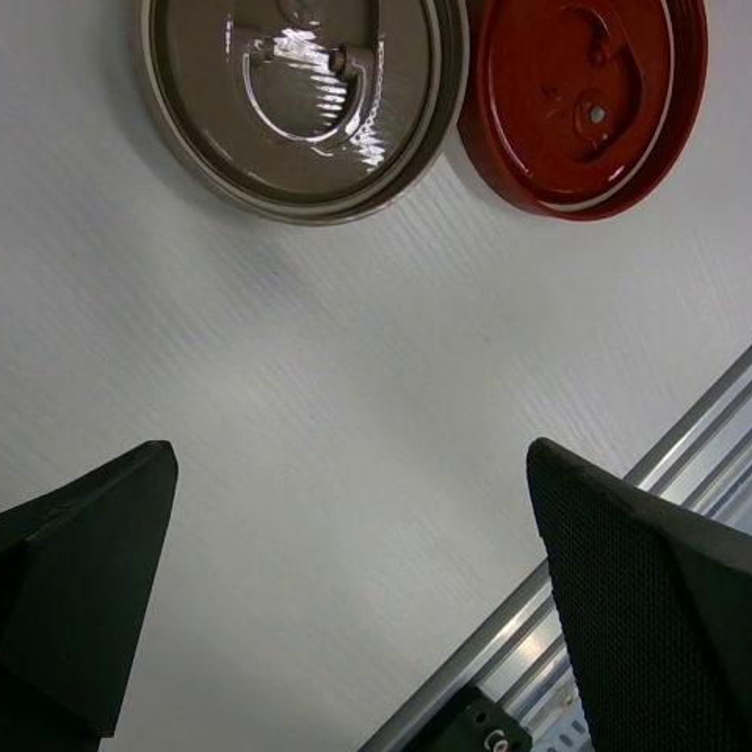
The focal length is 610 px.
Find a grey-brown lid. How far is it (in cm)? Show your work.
Position in the image: (300, 94)
Edge pixels: (151, 112), (458, 112)
Apparent size = 458 - 151 = 307 px
True size ≈ 10.9 cm
Distance from the camera = focal length × true size / apparent size = 610 × 10.9 / 307 = 21.7 cm
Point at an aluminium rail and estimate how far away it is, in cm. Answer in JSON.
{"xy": [710, 408], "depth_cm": 35.3}
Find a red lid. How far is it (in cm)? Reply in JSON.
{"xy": [585, 94], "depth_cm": 25.7}
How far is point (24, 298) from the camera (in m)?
0.20
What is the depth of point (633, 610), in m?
0.09
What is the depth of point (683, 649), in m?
0.08
